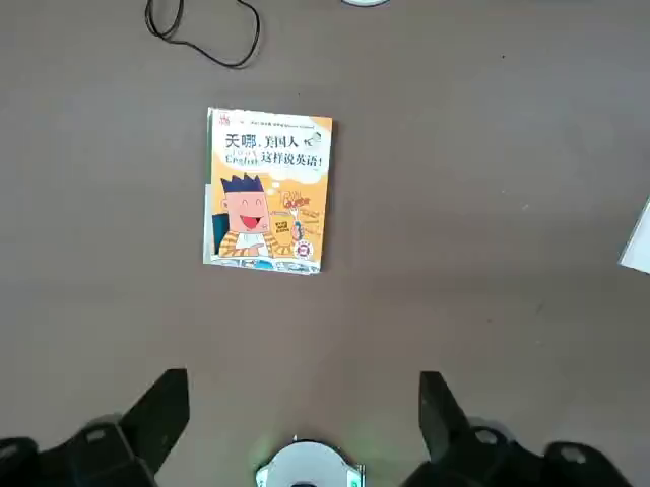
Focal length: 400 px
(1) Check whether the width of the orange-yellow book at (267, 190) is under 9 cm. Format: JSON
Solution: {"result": false}
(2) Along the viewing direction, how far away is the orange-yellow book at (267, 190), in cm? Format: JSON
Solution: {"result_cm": 59.5}
